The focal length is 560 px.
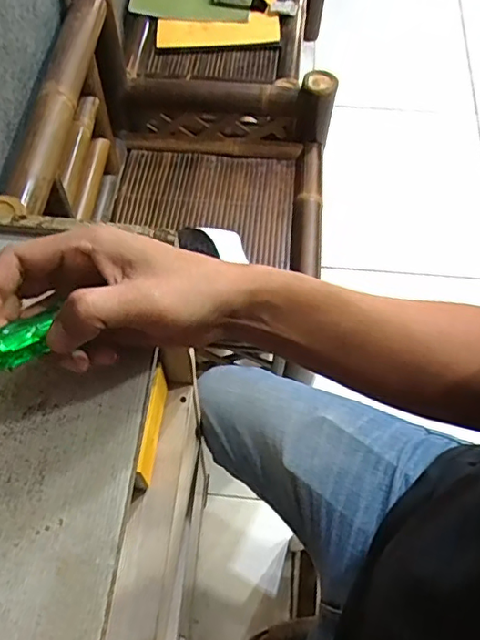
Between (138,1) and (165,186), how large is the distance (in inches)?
28.65

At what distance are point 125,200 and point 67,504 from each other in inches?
36.30

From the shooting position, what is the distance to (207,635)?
1073mm

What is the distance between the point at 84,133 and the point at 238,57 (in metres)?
0.54

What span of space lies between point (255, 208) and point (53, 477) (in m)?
0.92

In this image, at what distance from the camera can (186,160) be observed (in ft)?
3.99

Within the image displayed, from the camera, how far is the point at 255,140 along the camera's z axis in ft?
4.25

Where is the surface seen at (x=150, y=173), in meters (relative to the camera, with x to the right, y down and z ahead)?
(-0.193, -0.317, 1.194)

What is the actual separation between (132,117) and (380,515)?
985 millimetres

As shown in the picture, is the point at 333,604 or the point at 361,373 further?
the point at 333,604

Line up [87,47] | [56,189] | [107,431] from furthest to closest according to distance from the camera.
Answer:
[87,47]
[56,189]
[107,431]

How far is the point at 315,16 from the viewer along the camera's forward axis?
6.329ft

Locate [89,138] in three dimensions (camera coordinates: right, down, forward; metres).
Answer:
(-0.276, -0.333, 1.009)

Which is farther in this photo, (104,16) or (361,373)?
(104,16)

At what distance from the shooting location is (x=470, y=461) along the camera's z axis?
0.61 m

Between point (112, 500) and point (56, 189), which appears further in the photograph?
point (56, 189)

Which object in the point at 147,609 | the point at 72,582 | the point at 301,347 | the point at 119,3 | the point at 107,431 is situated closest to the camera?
the point at 72,582

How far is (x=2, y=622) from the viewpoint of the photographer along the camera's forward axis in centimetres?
29.2

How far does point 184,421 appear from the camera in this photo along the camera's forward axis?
0.64m

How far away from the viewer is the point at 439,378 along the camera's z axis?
1.336 ft

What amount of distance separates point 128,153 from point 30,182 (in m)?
0.48

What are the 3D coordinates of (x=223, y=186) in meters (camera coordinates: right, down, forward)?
(-0.036, -0.287, 1.195)

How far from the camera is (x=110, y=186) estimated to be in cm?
116.3
